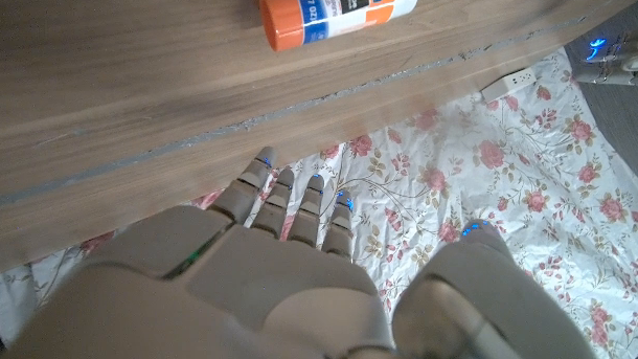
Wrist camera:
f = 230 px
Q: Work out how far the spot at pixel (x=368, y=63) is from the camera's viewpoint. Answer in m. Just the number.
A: 0.258
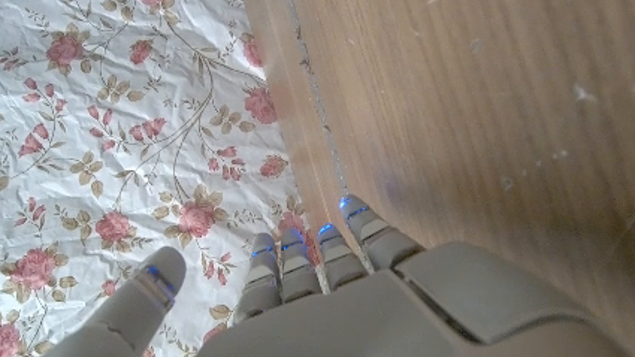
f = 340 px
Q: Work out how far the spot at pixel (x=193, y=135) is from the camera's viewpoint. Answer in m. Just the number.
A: 0.526
